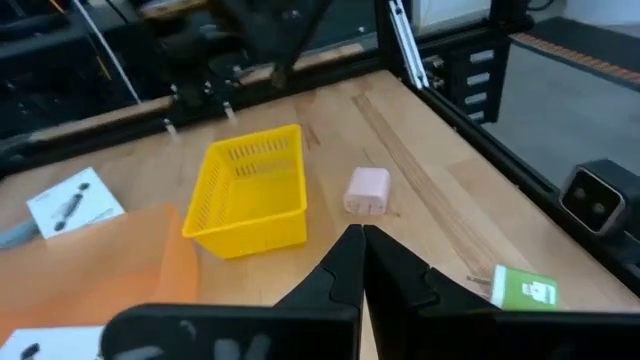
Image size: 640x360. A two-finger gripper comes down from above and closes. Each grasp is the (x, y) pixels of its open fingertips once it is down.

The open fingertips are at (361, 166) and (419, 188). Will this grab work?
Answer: No

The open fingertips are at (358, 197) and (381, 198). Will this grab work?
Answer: No

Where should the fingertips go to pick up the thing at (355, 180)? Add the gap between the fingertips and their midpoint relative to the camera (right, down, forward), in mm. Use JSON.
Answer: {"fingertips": [[342, 193], [399, 199]], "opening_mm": 62, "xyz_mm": [50, 14, 348]}

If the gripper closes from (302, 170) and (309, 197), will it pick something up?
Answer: No

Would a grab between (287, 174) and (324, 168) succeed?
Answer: Yes

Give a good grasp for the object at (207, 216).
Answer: [[295, 179], [316, 175]]

